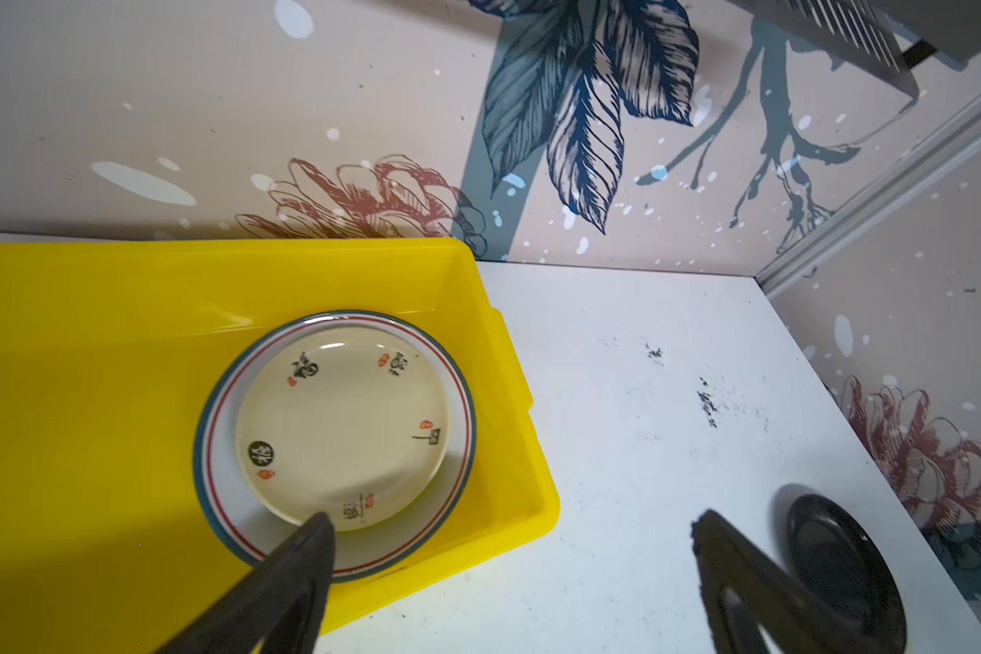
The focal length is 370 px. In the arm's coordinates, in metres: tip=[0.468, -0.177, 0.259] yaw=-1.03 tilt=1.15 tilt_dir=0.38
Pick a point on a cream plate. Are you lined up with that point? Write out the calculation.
Cream plate: at (342, 418)
Spot straight below the gripper: (416, 583)
Gap right in the image ≈ -0.065 m
Gap up in the image ≈ 0.109 m
Image right, in the arm's axes = (cos(yaw), sin(yaw)) = (cos(-1.03), sin(-1.03)) = (0.515, -0.857)
Image up, in the arm's axes = (-sin(yaw), cos(yaw)) = (0.857, 0.515)
Move = gap right × image right + gap up × image up = -0.065 × (0.515, -0.857) + 0.109 × (0.857, 0.515) = (0.060, 0.112) m
New position = tip + move = (0.468, -0.177) + (0.060, 0.112) = (0.528, -0.065) m
Length of the move = √(0.060² + 0.112²) = 0.127 m
Lined up (within 0.02 m)? 0.127 ≥ 0.02, so no
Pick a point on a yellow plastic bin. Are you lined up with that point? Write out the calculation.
Yellow plastic bin: at (105, 339)
Spot straight below the gripper: (416, 583)
Gap right in the image ≈ -0.251 m
Gap up in the image ≈ 0.149 m
Image right, in the arm's axes = (cos(yaw), sin(yaw)) = (cos(-1.03), sin(-1.03)) = (0.515, -0.857)
Image up, in the arm's axes = (-sin(yaw), cos(yaw)) = (0.857, 0.515)
Move = gap right × image right + gap up × image up = -0.251 × (0.515, -0.857) + 0.149 × (0.857, 0.515) = (-0.002, 0.292) m
New position = tip + move = (0.468, -0.177) + (-0.002, 0.292) = (0.466, 0.115) m
Length of the move = √((-0.002)² + 0.292²) = 0.292 m
Lined up (within 0.02 m)? 0.292 ≥ 0.02, so no
